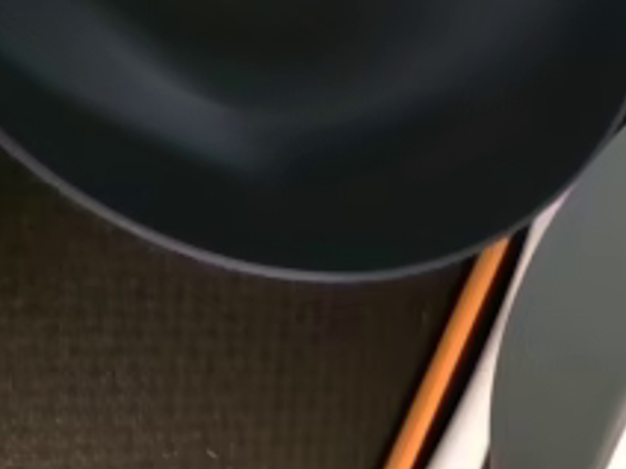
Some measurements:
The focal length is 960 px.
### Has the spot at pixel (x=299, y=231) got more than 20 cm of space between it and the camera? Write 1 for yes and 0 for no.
1

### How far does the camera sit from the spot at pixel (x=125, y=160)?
23.6 cm

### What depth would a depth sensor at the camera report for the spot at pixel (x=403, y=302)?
27.9 cm

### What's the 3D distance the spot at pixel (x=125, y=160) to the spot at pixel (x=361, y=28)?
8.1 cm

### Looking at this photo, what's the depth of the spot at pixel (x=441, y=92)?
28.0 cm

